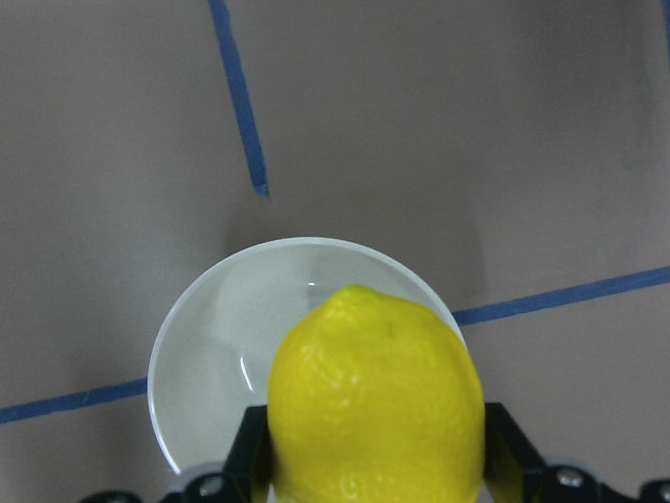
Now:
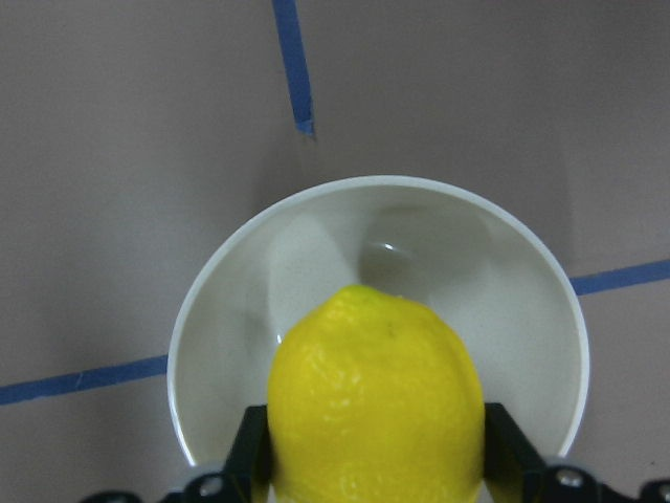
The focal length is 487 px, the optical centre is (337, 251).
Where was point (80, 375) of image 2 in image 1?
[86, 394]
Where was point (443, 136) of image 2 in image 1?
[371, 194]
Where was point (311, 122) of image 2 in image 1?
[265, 186]
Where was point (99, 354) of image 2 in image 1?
[102, 376]
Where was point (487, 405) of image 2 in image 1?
on the gripper
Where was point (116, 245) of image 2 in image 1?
[114, 287]
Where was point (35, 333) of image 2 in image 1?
[50, 360]
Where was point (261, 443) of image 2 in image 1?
on the gripper
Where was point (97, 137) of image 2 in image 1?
[98, 203]
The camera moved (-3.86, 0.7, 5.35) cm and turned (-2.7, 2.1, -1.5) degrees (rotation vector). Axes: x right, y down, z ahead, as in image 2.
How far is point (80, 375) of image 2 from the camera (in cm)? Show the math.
In image 1: (86, 394)
Lens distortion: small
With the camera's turn undone = (86, 394) rotated by (2.7, -2.1, 1.5) degrees = (63, 365)
Disparity in x = 63 - 80 = -17 px
Pixels from centre = 63 - 337 = -274 px
Depth = (focal length * move right - pixels from centre * move ahead) / disparity = (487 * (-3.86) - (-274) * 5.35) / (-17) = (-1879.82 - (-1465.9)) / (-17) = -413.92 / (-17) = 24.3 cm
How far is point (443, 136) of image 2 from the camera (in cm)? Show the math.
In image 1: (371, 194)
Lens distortion: small
With the camera's turn undone = (371, 194) rotated by (2.7, -2.1, 1.5) degrees = (355, 171)
Disparity in x = 355 - 443 = -88 px
Pixels from centre = 355 - 337 = 18 px
Depth = (focal length * move right - pixels from centre * move ahead) / disparity = (487 * (-3.86) - 18 * 5.35) / (-88) = (-1879.82 - 96.3) / (-88) = -1976.12 / (-88) = 22.5 cm
